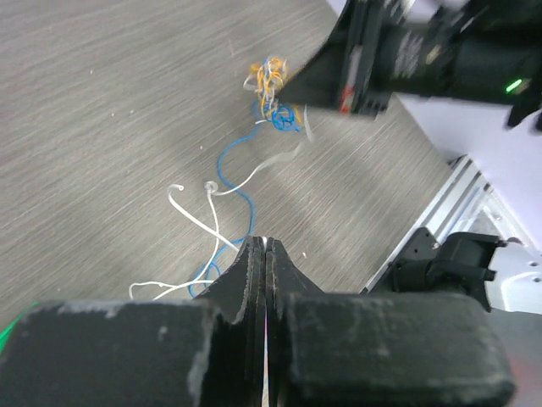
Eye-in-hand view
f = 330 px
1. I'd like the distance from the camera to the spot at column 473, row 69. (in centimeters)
22.5 cm
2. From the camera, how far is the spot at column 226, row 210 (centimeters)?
41.3 cm
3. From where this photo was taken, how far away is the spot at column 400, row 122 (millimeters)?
588 mm
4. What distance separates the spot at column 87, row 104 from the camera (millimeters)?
374 mm
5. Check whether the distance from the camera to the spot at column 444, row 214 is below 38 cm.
No
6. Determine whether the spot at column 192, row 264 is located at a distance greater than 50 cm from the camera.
No
